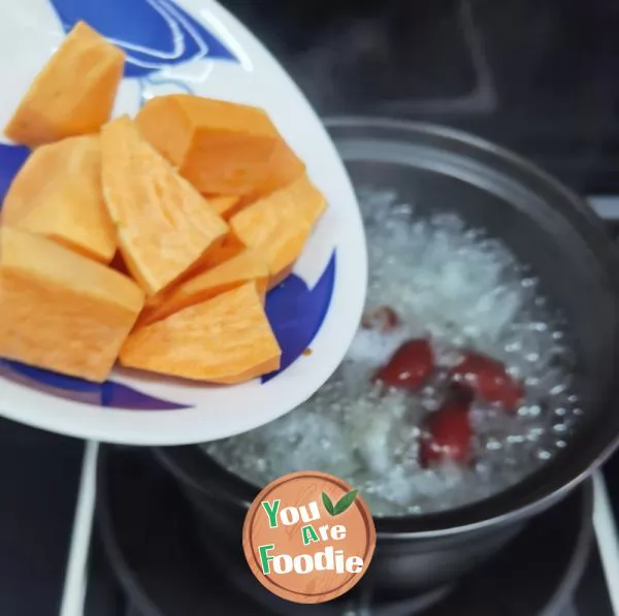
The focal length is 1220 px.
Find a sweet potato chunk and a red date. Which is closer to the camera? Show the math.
Sweet potato chunk: at (153, 208), depth ≈ 37.6 cm
Red date: at (488, 380), depth ≈ 45.7 cm
Comparison: 37.6 < 45.7
Answer: sweet potato chunk
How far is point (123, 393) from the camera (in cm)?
36.9
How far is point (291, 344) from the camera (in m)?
0.399
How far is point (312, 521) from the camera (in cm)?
37.3
